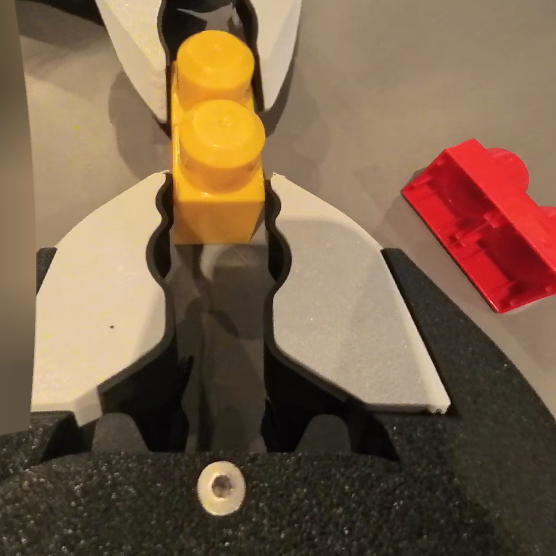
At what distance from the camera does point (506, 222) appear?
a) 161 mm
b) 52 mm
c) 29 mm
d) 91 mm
a) 161 mm
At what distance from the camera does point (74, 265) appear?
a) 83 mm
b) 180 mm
a) 83 mm
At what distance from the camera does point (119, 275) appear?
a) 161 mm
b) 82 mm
b) 82 mm
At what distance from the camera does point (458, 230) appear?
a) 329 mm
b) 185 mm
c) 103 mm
b) 185 mm
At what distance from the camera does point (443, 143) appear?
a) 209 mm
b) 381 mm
a) 209 mm
